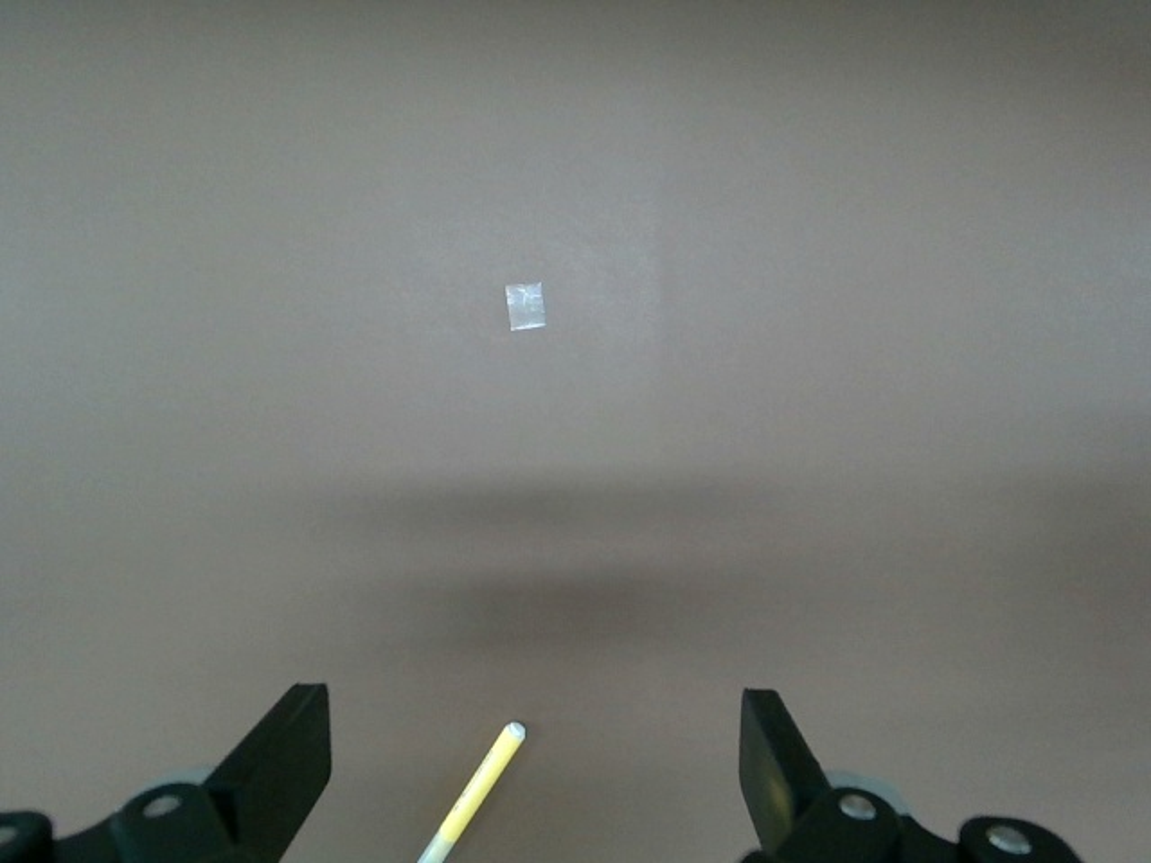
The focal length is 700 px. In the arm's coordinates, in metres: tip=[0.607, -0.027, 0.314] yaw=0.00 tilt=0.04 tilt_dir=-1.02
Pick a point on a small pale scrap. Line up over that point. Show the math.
Small pale scrap: at (526, 297)
Where the gripper would land: (556, 473)
Offset right in the picture ≈ -0.018 m
Offset up in the picture ≈ 0.120 m
Picture right, in the arm's axes = (cos(yaw), sin(yaw)) = (cos(0.00), sin(0.00)) = (1.000, 0.000)
Picture up, in the arm's axes = (-sin(yaw), cos(yaw)) = (0.000, 1.000)
Move = offset right × picture right + offset up × picture up = -0.018 × (1.000, 0.000) + 0.120 × (0.000, 1.000) = (-0.018, 0.120) m
Target = tip + move = (0.607, -0.027) + (-0.018, 0.120) = (0.589, 0.093) m
Distance to move = √((-0.018)² + 0.120²) = 0.121 m
Lined up before moving (within 0.02 m)? 0.121 ≥ 0.02, so no
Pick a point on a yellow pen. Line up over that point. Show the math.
Yellow pen: at (513, 732)
Where the gripper would land: (556, 473)
Offset right in the picture ≈ -0.035 m
Offset up in the picture ≈ -0.185 m
Picture right, in the arm's axes = (cos(yaw), sin(yaw)) = (cos(0.00), sin(0.00)) = (1.000, 0.000)
Picture up, in the arm's axes = (-sin(yaw), cos(yaw)) = (0.000, 1.000)
Move = offset right × picture right + offset up × picture up = -0.035 × (1.000, 0.000) + (-0.185) × (0.000, 1.000) = (-0.035, -0.185) m
Target = tip + move = (0.607, -0.027) + (-0.035, -0.185) = (0.572, -0.212) m
Distance to move = √((-0.035)² + (-0.185)²) = 0.188 m
Lined up before moving (within 0.02 m)? 0.188 ≥ 0.02, so no
